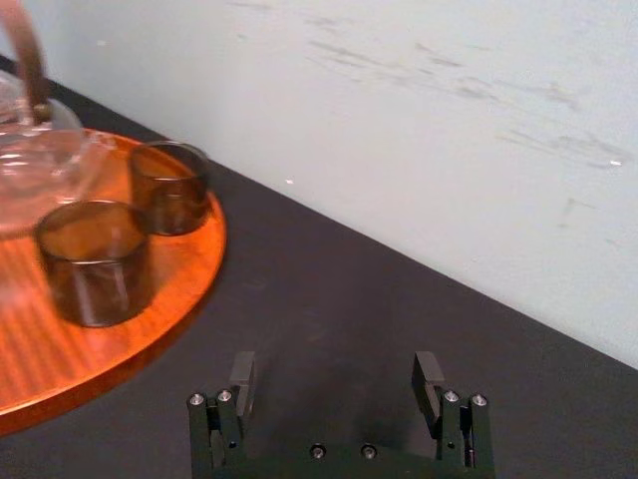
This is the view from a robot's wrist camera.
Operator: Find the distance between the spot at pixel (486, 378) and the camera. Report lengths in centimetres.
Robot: 30.6
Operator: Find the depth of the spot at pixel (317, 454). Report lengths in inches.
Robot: 4.8
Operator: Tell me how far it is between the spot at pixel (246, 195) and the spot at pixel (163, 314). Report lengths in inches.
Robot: 7.5
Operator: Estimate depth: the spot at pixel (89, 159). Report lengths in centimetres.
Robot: 29.3
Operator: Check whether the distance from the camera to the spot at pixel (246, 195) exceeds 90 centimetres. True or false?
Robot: False
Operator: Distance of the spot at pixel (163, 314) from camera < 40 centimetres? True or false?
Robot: True
